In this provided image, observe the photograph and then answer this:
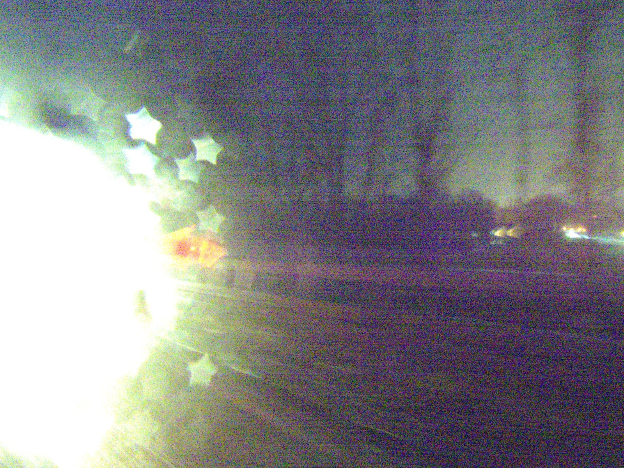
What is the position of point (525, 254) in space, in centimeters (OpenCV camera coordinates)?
(894, 81, 1608)

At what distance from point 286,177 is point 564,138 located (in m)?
17.3

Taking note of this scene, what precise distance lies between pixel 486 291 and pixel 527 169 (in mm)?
17997

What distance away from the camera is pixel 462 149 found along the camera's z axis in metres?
13.8

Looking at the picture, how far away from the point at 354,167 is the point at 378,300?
7.82 m

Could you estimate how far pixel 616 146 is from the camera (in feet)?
50.4

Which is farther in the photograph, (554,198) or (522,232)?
(554,198)

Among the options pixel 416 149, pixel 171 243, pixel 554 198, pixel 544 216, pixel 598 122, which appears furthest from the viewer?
pixel 171 243

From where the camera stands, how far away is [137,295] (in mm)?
10351

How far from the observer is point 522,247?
53.0 feet

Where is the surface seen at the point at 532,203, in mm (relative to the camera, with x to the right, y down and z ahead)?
(9373, -1261, 16269)

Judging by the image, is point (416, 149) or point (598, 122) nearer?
point (598, 122)

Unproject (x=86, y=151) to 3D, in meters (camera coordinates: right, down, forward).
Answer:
(-9.79, -3.51, 17.20)

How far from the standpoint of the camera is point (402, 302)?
2092cm

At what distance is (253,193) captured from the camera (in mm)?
21239

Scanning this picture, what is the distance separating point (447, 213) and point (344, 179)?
1418 cm

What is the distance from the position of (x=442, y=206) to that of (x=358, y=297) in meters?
12.2

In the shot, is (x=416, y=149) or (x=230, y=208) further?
(x=230, y=208)

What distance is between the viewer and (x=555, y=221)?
876 inches

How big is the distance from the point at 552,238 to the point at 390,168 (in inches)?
449

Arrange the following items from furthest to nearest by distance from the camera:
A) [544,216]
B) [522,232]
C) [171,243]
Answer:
[171,243], [544,216], [522,232]

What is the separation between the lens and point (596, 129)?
8930 mm

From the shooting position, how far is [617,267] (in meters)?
2.70
